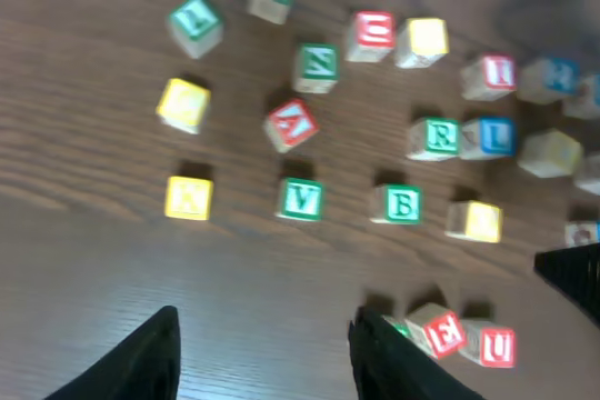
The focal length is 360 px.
fingertips to the yellow cube @ 182,107, full move in tool frame pls
I need it in centimeters. No need to be exact. Don't use digits.
left: six centimetres; up: two centimetres; forward: twenty centimetres
How far forward, along the gripper's axis, is the small wooden cube @ 195,22 from the tips of the jaws? I need it in centimeters. No need to be exact. Don't use digits.
twenty-four centimetres
From the fingertips, how far forward (along the gripper axis) is the red-lettered cube @ 369,35? I need it in centimeters. No need to be exact. Don't use digits.
twenty-five centimetres
In which direction and by how much should the end effector translate sideways to align with the yellow block @ 189,190? I need it in centimeters. No need to be exact. Don't use digits.
left: five centimetres
Quick one: lateral offset from the jaws to the small wooden cube @ 195,22? I need it in centimeters. No need to be exact. Don't use digits.
left: five centimetres
gripper pushed 9.8 centimetres where it points... still short of the yellow block @ 189,190? (Y/N)
Y
How far should you strafe to line up with the red-lettered cube @ 369,35? I need it in centimeters. No need to be exact. Don't use digits.
right: nine centimetres
